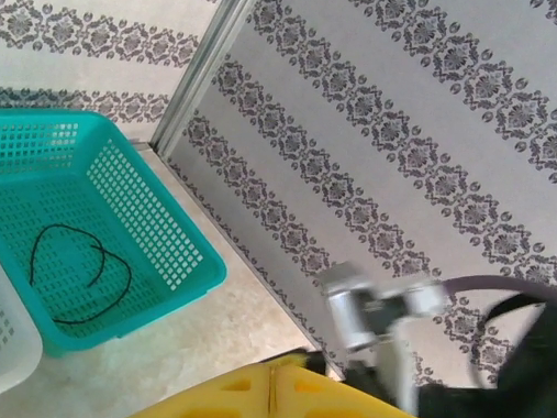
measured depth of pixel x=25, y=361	37.3 cm.
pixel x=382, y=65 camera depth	67.3 cm.
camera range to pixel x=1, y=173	60.9 cm.
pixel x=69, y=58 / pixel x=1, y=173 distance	19.6 cm.
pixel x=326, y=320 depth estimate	81.2 cm.
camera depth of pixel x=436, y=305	21.1 cm.
